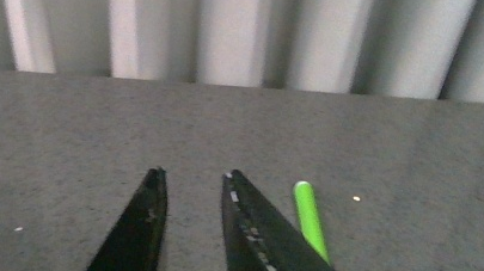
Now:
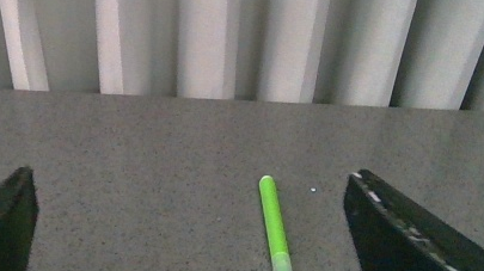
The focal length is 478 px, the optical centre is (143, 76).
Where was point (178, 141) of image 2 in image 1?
[200, 136]
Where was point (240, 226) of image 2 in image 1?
hidden
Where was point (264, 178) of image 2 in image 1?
[300, 184]
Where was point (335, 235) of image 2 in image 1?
[385, 256]
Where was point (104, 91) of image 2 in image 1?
[116, 74]
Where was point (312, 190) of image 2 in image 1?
[355, 199]
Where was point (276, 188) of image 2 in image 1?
[314, 195]
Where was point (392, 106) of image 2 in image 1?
[441, 99]
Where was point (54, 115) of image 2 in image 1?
[61, 101]
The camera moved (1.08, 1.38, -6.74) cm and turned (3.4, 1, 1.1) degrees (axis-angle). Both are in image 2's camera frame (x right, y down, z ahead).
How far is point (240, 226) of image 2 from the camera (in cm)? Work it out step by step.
Same point in image 1: hidden, so can't triangulate
Depth: about 44.0 cm
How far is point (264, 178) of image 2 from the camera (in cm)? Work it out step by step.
Same point in image 1: (300, 184)
Lens distortion: small
With the camera's turn undone = (300, 184) rotated by (-3.4, -1, -1.1) degrees = (295, 211)
Shift in y = 211 - 178 = 33 px
Pixels from centre = 211 - 76 = 135 px
Depth = (focal length * move down - pixels from centre * move ahead) / shift = (478 * 1.38 - 135 * (-6.74)) / 33 = (659.64 - (-909.9)) / 33 = 1569.54 / 33 = 47.6 cm
